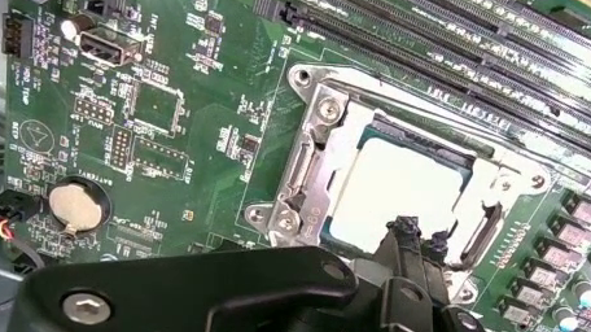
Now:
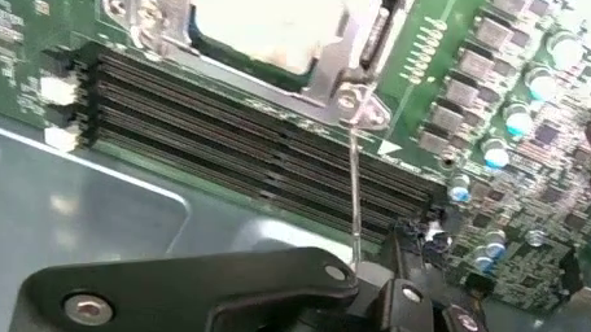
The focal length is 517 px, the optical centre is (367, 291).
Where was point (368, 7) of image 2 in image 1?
[475, 216]
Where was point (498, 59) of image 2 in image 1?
[571, 250]
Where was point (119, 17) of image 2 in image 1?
[257, 223]
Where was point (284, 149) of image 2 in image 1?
hidden
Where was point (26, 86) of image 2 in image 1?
hidden
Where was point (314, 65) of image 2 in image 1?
hidden
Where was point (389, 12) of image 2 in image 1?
[488, 219]
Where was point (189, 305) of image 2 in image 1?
on the gripper
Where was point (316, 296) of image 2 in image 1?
on the gripper
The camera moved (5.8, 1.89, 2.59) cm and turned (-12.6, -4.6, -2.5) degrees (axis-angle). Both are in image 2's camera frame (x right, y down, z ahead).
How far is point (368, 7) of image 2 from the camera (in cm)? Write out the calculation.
Match in image 1: (475, 216)
Lens distortion: small
Corrected for the turn = (475, 216) rotated by (12.6, 4.6, 2.5) degrees = (533, 97)
Disparity in x = 533 - 368 = 165 px
Pixels from centre = 533 - 367 = 166 px
Depth = (focal length · move right - pixels from centre · move ahead) / disparity = (517 · 5.8 - 166 · 2.59) / 165 = (2998.6 - 429.94) / 165 = 2568.66 / 165 = 15.6 cm
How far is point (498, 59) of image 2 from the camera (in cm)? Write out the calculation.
Match in image 1: (571, 250)
Lens distortion: small
Corrected for the turn = (571, 250) rotated by (12.6, 4.6, 2.5) degrees = (635, 139)
Disparity in x = 635 - 498 = 137 px
Pixels from centre = 635 - 367 = 268 px
Depth = (focal length · move right - pixels from centre · move ahead) / disparity = (517 · 5.8 - 268 · 2.59) / 137 = (2998.6 - 694.12) / 137 = 2304.48 / 137 = 16.8 cm
